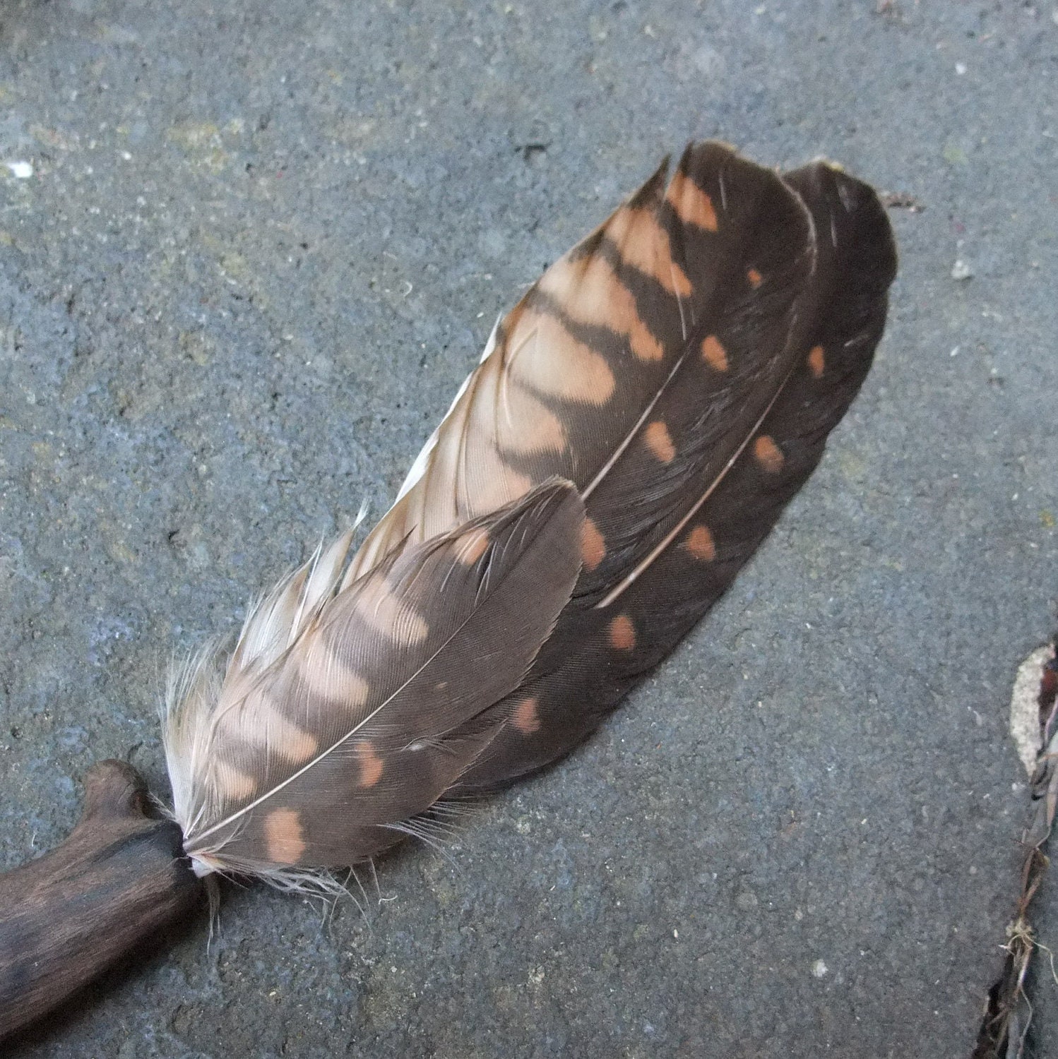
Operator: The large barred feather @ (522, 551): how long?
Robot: 12.0 cm
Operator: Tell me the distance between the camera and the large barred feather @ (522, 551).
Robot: 18.9 cm
